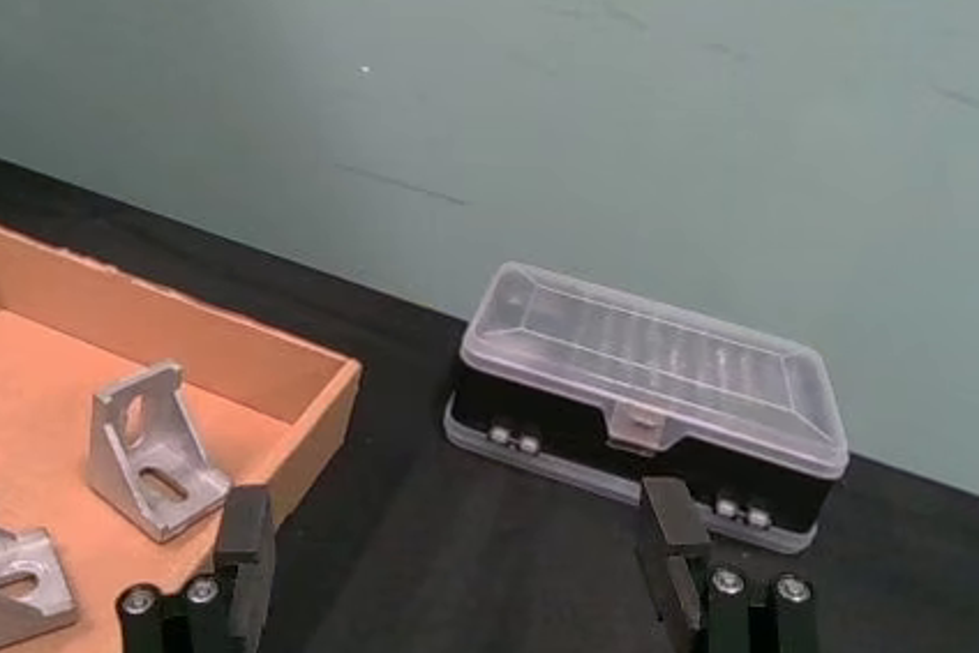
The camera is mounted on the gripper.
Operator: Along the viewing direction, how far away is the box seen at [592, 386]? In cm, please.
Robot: Depth: 36.3 centimeters.
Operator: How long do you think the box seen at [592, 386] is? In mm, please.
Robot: About 155 millimeters, I think.
